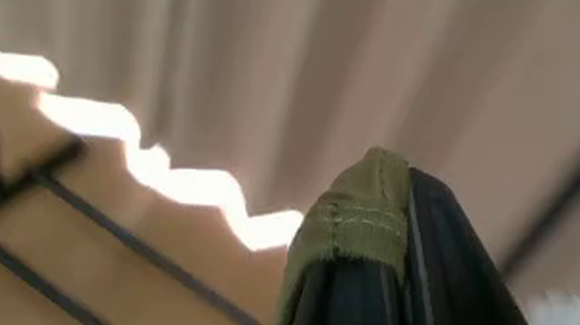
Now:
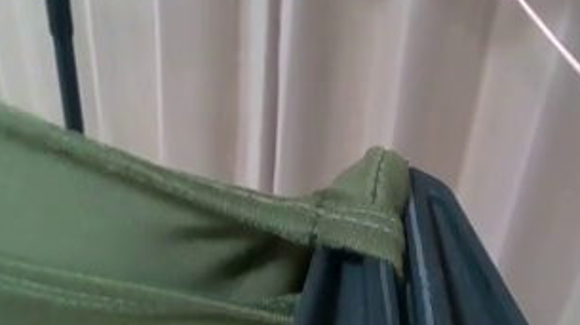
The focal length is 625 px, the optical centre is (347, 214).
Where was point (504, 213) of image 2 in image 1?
[442, 7]
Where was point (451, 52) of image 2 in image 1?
out of view
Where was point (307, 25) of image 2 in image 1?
out of view
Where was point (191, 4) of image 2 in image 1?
out of view
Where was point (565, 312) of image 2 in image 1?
[478, 119]
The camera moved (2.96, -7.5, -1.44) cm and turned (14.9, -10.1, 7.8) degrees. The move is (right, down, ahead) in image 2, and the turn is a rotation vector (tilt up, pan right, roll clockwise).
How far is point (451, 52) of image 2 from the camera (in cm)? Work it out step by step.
In image 1: out of view, so can't triangulate
Estimated depth ≈ 70.4 cm
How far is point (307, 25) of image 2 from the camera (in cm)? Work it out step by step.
In image 1: out of view, so can't triangulate
Estimated depth ≈ 76.6 cm
